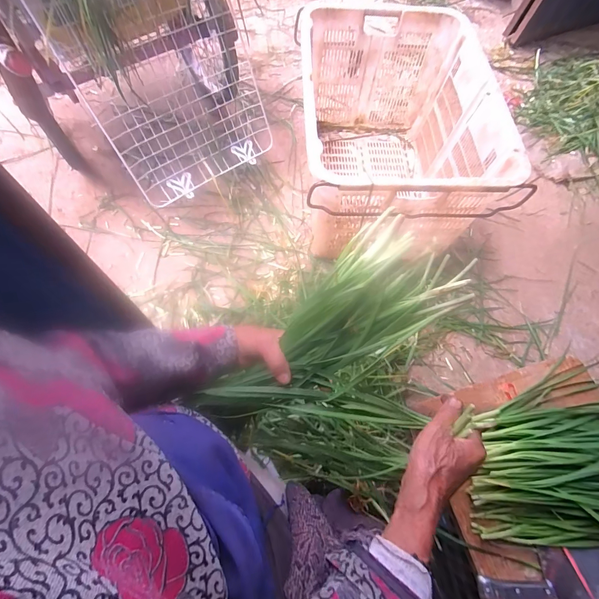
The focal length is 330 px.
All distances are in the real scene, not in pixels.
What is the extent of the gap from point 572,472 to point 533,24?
203.5cm

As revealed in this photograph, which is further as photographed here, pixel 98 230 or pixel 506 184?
pixel 98 230

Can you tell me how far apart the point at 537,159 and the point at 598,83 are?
1.542 feet

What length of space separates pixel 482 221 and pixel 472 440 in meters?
1.031

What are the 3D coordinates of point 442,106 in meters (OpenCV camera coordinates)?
(0.476, -0.646, 1.134)

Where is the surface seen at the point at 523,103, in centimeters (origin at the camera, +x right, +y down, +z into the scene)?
(98.0, -86.1, 148.7)

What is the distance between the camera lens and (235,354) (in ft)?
1.482

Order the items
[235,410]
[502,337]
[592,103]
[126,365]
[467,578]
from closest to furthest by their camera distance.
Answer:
[126,365], [235,410], [467,578], [502,337], [592,103]

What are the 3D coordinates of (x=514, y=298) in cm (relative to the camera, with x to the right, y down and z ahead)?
(66.9, -0.2, 105.1)

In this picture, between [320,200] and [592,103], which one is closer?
[320,200]

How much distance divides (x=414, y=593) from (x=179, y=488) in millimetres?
220

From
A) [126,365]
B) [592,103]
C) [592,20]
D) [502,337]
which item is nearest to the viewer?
[126,365]

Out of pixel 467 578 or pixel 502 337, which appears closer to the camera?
pixel 467 578

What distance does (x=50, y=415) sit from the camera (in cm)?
20.5

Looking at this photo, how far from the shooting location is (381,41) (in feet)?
3.582

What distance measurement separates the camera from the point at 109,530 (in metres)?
0.202

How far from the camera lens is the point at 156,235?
1053 mm

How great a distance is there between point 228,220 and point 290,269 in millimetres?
274

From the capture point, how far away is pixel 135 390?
401 millimetres

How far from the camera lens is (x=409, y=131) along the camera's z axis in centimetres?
130.1

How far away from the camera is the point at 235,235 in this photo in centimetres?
106.8

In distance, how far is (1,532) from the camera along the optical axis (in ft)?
0.502

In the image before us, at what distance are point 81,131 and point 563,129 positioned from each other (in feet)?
6.247
